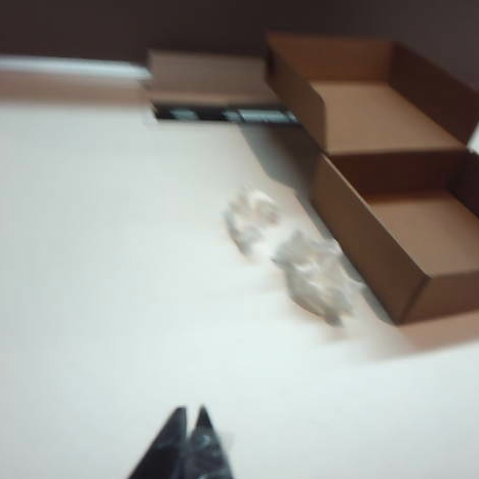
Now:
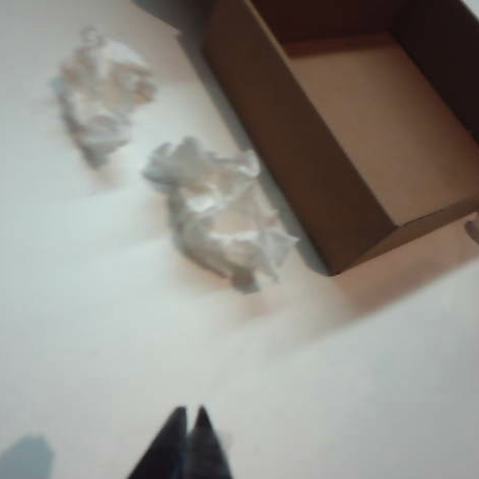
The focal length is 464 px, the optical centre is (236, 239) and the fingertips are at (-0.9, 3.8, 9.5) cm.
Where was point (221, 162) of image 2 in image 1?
[317, 245]
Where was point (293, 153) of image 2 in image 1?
[366, 247]
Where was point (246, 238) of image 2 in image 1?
[333, 286]
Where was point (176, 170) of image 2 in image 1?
[291, 254]
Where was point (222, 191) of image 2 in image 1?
[317, 263]
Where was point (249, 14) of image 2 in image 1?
[335, 173]
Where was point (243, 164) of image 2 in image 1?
[330, 247]
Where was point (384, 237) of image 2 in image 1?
[422, 286]
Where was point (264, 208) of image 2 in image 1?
[346, 277]
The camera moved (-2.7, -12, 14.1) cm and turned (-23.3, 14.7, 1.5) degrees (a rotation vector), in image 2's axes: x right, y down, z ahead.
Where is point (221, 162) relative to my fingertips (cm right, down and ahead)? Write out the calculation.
Match in image 1: (317, 245)
Lens distortion: small
Corrected for the turn = (317, 245) rotated by (23.3, -14.7, -1.5) degrees = (195, 46)
Parallax in y = 46 - 162 = -116 px
Pixels from centre = 46 - 239 = -193 px
Depth = (focal length * move down - pixels from centre * move ahead) / parallax = (464 * (-12) - (-193) * 14.1) / (-116) = (-5568 - (-2721.3)) / (-116) = -2846.7 / (-116) = 24.5 cm
Right of the camera = (x - centre x) * depth / focal length = (221 - 236) * 24.5 / 464 = -0.8 cm
Down from the camera = (y - centre y) * depth / focal length = (162 - 239) * 24.5 / 464 = -4.1 cm
From the fingertips = (right, down, depth) - fingertips = (-0.8, -4.1, 24.5) - (-0.9, 3.8, 9.5) = (0.1, -7.9, 15.0) cm
Would the fingertips close on that exact spot? no
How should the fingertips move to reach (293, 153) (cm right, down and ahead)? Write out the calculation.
Match in image 1: (366, 247)
Lens distortion: small
Corrected for the turn = (366, 247) rotated by (23.3, -14.7, -1.5) degrees = (245, 49)
Parallax in y = 49 - 153 = -104 px
Pixels from centre = 49 - 239 = -190 px
Depth = (focal length * move down - pixels from centre * move ahead) / parallax = (464 * (-12) - (-190) * 14.1) / (-104) = (-5568 - (-2679)) / (-104) = -2889 / (-104) = 27.8 cm
Right of the camera = (x - centre x) * depth / focal length = (293 - 236) * 27.8 / 464 = 3.4 cm
Down from the camera = (y - centre y) * depth / focal length = (153 - 239) * 27.8 / 464 = -5.2 cm
From the fingertips = (right, down, depth) - fingertips = (3.4, -5.2, 27.8) - (-0.9, 3.8, 9.5) = (4.3, -9.0, 18.3) cm
Would the fingertips close on that exact spot? no
